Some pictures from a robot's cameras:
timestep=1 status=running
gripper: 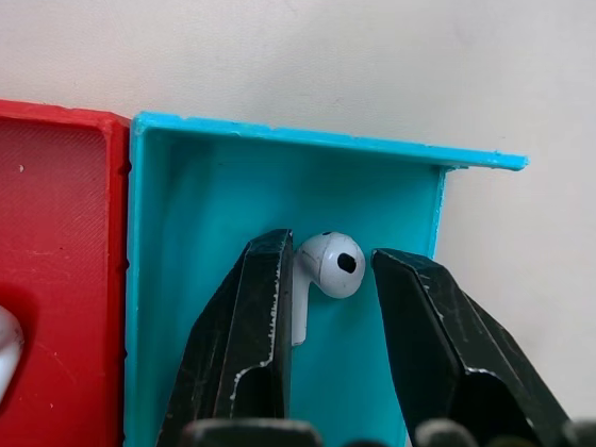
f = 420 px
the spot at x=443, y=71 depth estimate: 11.0 cm
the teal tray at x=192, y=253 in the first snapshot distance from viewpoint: 9.3 cm
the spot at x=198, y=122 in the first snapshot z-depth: 6.4 cm
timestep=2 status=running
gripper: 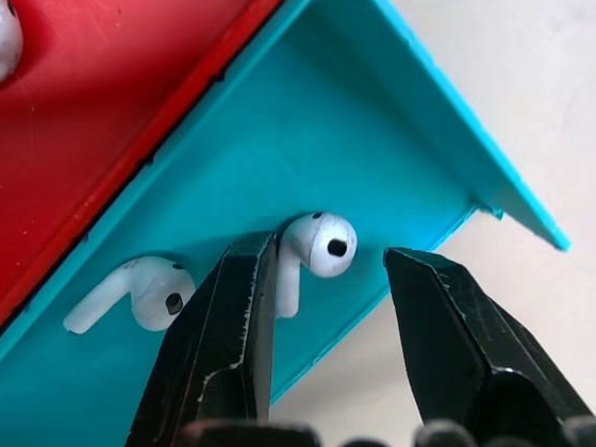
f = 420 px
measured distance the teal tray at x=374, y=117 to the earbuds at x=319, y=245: 3.1 cm
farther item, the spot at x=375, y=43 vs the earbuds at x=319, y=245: the earbuds at x=319, y=245
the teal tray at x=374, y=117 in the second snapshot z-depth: 9.3 cm
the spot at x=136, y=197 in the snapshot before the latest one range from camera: 6.7 cm
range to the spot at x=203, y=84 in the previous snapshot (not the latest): 9.9 cm
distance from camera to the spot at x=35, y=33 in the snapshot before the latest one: 9.0 cm
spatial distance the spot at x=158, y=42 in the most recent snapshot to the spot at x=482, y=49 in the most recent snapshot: 6.9 cm
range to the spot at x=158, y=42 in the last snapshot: 7.7 cm
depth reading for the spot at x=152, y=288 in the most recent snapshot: 9.1 cm
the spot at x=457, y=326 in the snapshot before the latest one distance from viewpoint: 6.4 cm
